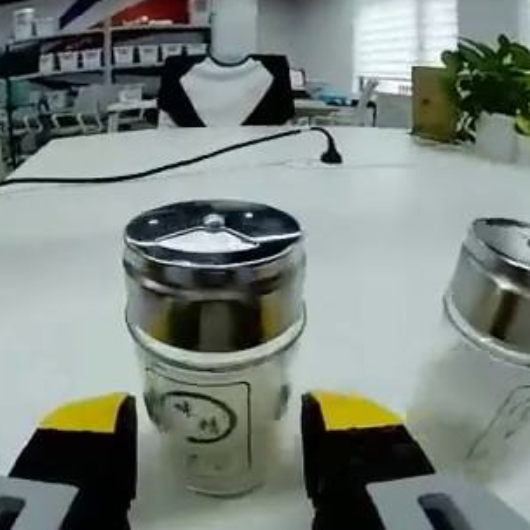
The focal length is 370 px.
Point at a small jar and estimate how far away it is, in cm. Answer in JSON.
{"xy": [213, 265], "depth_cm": 7.4}
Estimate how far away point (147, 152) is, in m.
0.70
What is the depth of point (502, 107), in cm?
75.4
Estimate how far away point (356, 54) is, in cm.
379.1
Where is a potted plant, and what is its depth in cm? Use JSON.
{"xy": [502, 89], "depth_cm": 72.4}
